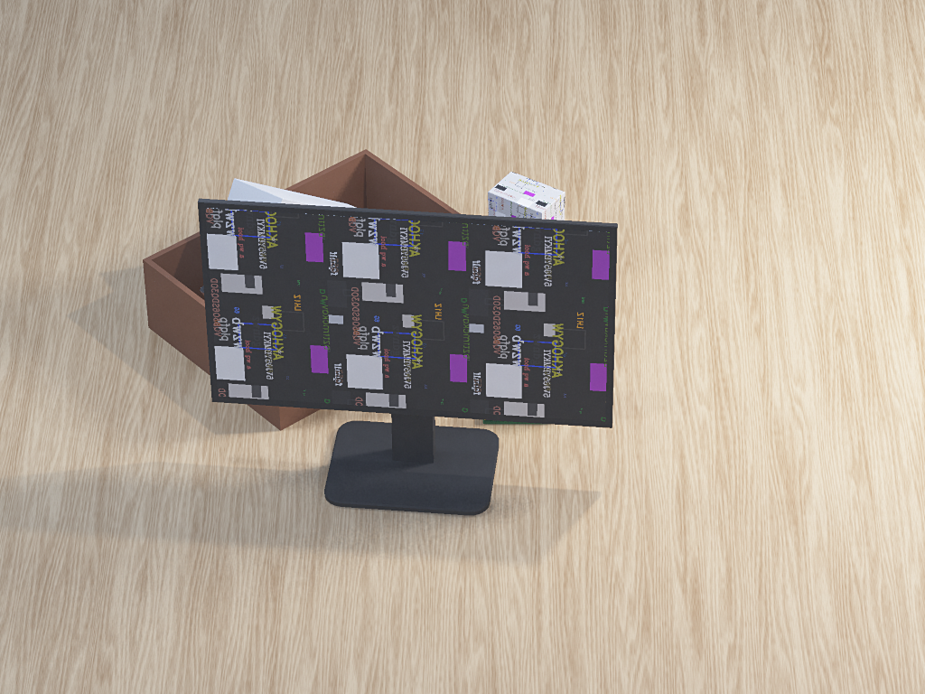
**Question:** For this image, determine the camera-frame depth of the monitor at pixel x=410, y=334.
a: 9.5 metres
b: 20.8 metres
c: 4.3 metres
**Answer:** c

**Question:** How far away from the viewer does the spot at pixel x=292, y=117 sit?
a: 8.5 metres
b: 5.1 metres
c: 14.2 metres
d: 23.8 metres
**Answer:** b

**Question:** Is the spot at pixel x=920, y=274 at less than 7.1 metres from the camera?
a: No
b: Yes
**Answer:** b

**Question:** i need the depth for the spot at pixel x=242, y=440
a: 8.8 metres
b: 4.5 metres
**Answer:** b

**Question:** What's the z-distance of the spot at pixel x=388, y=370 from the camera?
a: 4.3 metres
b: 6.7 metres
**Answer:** a

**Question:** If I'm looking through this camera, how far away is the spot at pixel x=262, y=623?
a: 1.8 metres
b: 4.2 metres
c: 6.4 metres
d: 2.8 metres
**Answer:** b

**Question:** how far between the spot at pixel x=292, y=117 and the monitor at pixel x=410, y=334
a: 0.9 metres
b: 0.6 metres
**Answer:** a

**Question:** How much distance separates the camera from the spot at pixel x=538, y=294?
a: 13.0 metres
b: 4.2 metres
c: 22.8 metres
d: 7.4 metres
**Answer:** b

